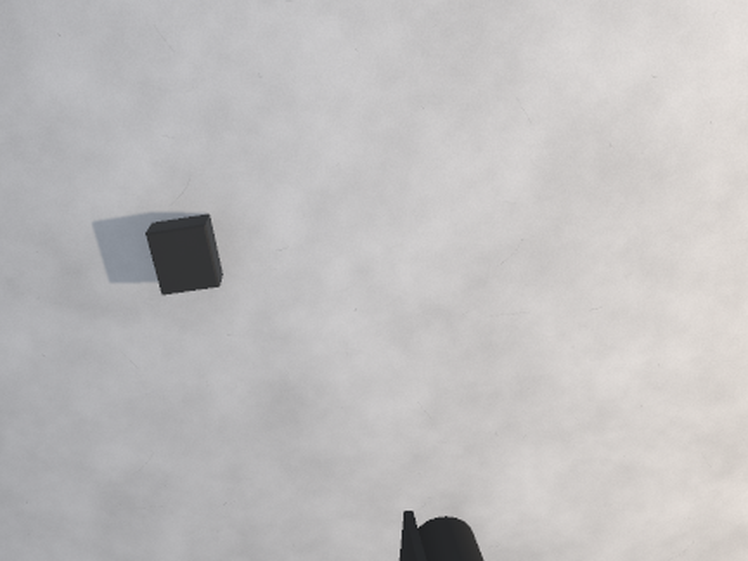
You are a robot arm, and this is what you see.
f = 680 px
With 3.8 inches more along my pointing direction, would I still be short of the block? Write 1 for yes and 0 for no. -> 1
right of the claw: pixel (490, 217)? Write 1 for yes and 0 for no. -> 1
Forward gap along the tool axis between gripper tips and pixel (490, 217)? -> 9.0 inches
